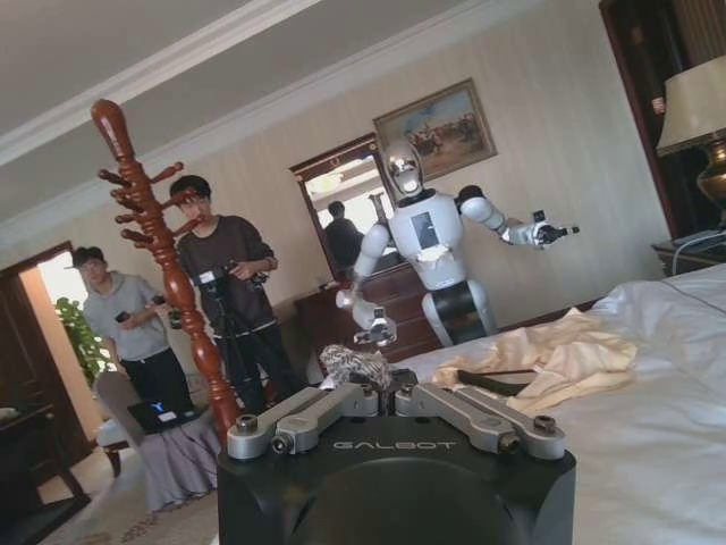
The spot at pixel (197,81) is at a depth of 3.0 m.
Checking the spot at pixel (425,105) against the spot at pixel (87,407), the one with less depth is the spot at pixel (425,105).
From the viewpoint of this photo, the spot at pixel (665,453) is 0.7 m away.
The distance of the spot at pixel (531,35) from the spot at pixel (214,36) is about 2.2 m.
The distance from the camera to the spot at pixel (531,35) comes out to 3.2 m.
